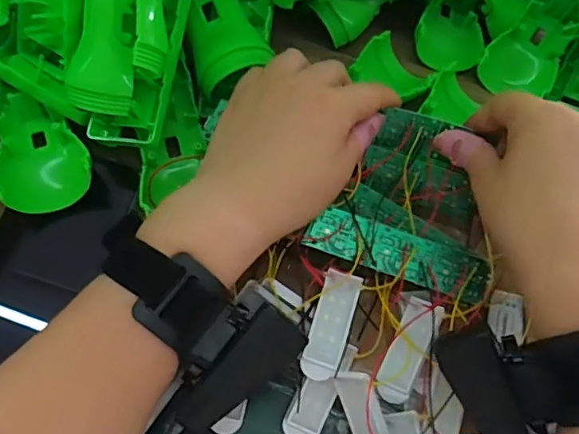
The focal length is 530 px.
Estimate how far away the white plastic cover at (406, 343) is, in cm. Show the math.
Edge pixels: (428, 301), (387, 402)
Actual size ≈ 6.0 cm
Size in pixels = √((428 − 387)² + (402 − 301)²) = 109 px
Depth = focal length × actual size / size in pixels = 530 × 6.0 / 109 = 29.2 cm
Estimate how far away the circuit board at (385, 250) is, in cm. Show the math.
Edge pixels: (312, 223), (486, 284)
Actual size ≈ 10.2 cm
Size in pixels = √((486 − 312)² + (284 − 223)²) = 184 px
Depth = focal length × actual size / size in pixels = 530 × 10.2 / 184 = 29.4 cm
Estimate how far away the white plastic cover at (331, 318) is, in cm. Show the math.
Edge pixels: (346, 273), (315, 380)
Actual size ≈ 5.9 cm
Size in pixels = √((346 − 315)² + (380 − 273)²) = 111 px
Depth = focal length × actual size / size in pixels = 530 × 5.9 / 111 = 28.2 cm
